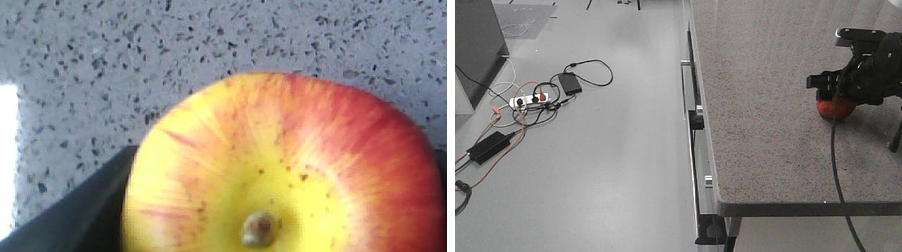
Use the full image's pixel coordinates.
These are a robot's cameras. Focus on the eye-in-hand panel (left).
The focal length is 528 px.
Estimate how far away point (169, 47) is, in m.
0.169
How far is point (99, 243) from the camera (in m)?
0.094
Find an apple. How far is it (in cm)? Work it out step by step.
Location: (288, 211)
Edges: (124, 201), (443, 201)
Size in pixels = 443 − 124 = 319 px
Real size ≈ 6.0 cm
Distance from the camera = focal length × real size / size in pixels = 528 × 6.0 / 319 = 9.9 cm
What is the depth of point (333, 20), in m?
0.172
